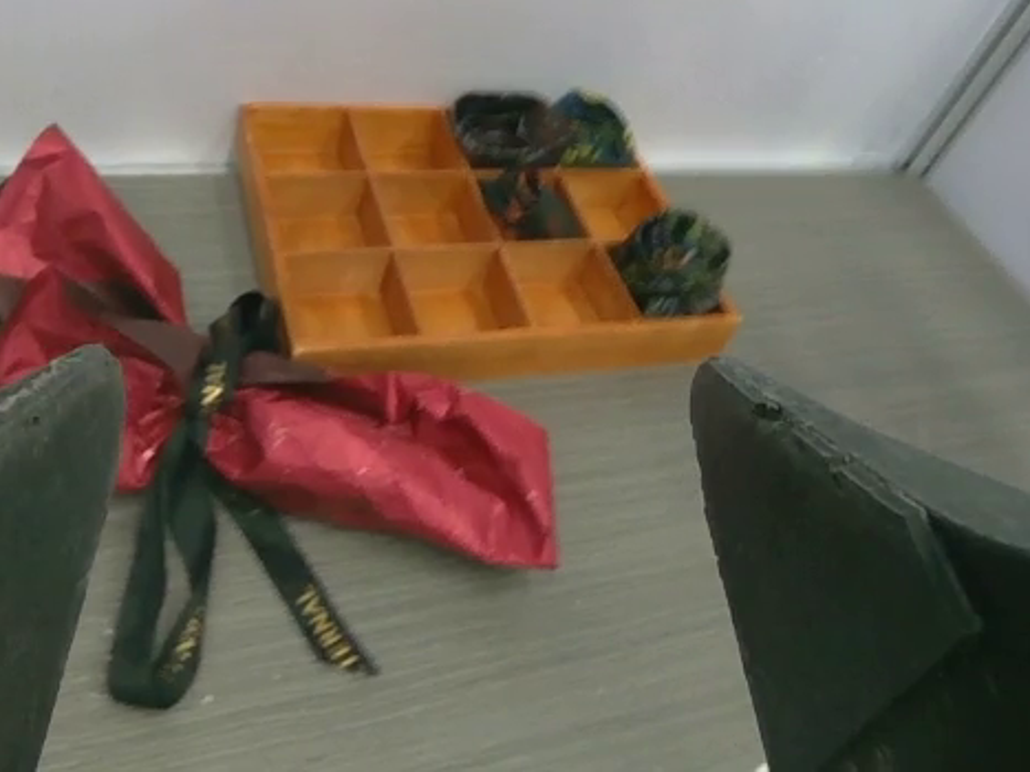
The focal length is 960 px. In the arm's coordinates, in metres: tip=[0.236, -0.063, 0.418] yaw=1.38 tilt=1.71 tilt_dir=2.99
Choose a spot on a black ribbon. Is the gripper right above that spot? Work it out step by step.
Black ribbon: pixel (148, 662)
Where the gripper would land: below the picture
Gap right in the picture ≈ -0.046 m
Gap up in the picture ≈ 0.118 m
Picture right, in the arm's axes = (cos(yaw), sin(yaw)) = (cos(1.38), sin(1.38)) = (0.190, 0.982)
Picture up, in the arm's axes = (-sin(yaw), cos(yaw)) = (-0.982, 0.190)
Move = gap right × picture right + gap up × picture up = -0.046 × (0.190, 0.982) + 0.118 × (-0.982, 0.190) = (-0.125, -0.023) m
Goal = tip + move = (0.236, -0.063) + (-0.125, -0.023) = (0.111, -0.086) m
Distance to move = √((-0.125)² + (-0.023)²) = 0.127 m
Lined up (within 0.02 m)? 0.127 ≥ 0.02, so no
